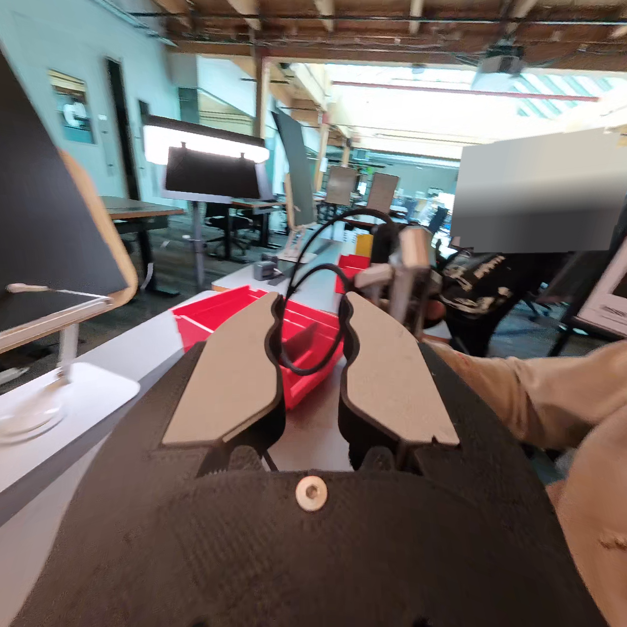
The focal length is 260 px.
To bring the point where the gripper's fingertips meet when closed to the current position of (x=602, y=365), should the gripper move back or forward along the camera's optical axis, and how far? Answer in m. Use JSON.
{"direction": "forward", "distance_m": 0.200}

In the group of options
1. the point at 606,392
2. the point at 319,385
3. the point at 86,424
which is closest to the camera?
the point at 606,392

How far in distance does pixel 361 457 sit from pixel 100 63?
6.15m

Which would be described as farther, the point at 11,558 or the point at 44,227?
the point at 44,227

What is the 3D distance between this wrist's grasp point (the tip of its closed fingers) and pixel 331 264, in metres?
0.17

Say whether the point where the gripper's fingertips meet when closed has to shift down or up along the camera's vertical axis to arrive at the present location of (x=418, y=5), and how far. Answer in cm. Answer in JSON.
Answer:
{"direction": "up", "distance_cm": 384.4}

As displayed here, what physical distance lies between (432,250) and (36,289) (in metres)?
0.43

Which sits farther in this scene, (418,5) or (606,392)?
(418,5)

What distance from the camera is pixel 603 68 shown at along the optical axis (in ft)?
11.21

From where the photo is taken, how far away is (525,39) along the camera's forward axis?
11.386 feet

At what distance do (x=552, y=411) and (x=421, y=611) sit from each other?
1.552 ft

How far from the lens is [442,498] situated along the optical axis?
49 mm

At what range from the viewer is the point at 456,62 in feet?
12.62

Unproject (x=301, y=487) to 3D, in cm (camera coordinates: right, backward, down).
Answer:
(-0.2, -5.1, 3.4)

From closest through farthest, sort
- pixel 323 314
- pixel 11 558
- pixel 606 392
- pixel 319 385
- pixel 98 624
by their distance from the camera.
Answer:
pixel 98 624
pixel 11 558
pixel 606 392
pixel 319 385
pixel 323 314

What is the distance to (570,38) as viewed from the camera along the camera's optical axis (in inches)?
131.22

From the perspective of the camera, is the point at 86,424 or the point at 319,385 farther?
the point at 319,385

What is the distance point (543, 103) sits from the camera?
14.996 ft

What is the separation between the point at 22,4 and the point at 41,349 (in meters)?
4.49

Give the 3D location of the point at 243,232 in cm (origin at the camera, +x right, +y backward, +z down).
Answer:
(-130.5, -492.5, -151.9)

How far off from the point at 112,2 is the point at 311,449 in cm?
608.5

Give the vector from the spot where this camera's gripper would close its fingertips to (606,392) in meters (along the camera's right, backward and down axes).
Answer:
(0.370, -0.187, 0.109)

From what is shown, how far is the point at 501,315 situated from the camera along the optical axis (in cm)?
101.9

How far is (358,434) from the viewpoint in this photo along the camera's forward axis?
0.07 meters

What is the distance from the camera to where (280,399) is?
2.88 inches

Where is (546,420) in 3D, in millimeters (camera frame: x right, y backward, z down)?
(336, -380, 154)

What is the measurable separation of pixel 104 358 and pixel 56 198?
29.4 centimetres
